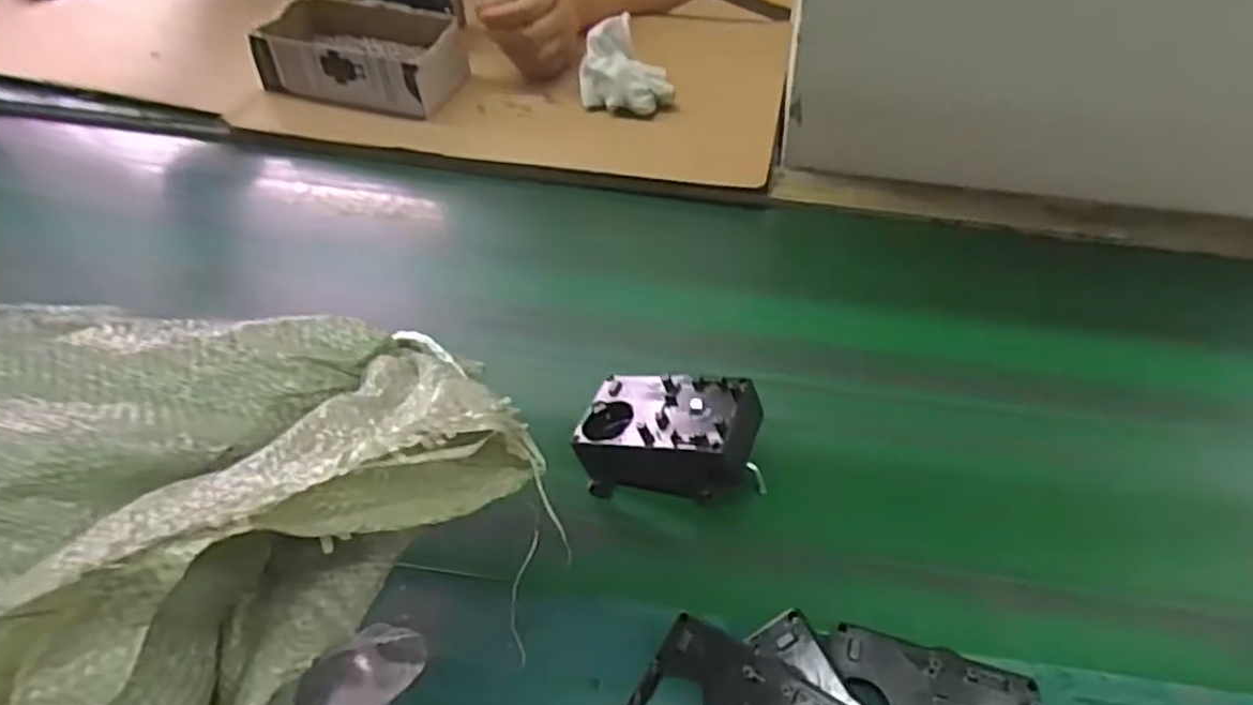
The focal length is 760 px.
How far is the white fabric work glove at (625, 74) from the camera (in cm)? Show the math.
Endpoints: (626, 13), (626, 115)
Real size ≈ 10.3 cm
Apparent size = 115 - 13 = 102 px
Distance from the camera = focal length · real size / apparent size = 760 · 10.3 / 102 = 76.7 cm
